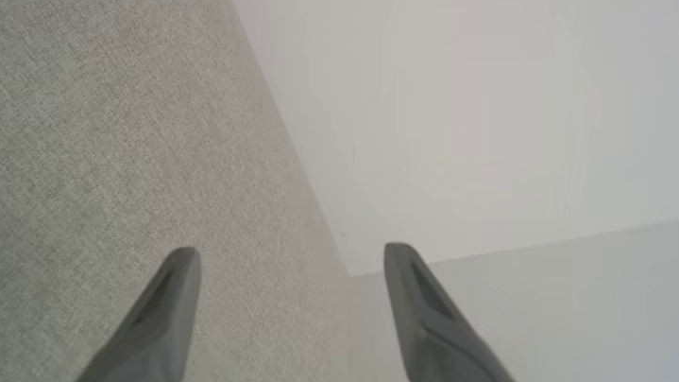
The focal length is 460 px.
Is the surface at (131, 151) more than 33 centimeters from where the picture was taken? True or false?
False.
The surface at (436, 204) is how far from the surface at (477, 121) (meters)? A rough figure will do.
It's about 0.16 meters.
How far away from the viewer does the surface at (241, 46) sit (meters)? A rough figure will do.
Looks like 0.37 meters.
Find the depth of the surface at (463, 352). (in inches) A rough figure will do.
The camera is 3 inches from the surface at (463, 352).
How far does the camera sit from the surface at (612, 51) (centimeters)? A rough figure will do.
Roughly 59 centimeters from the viewpoint.
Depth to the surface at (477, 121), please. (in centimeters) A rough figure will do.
The camera is 66 centimeters from the surface at (477, 121).
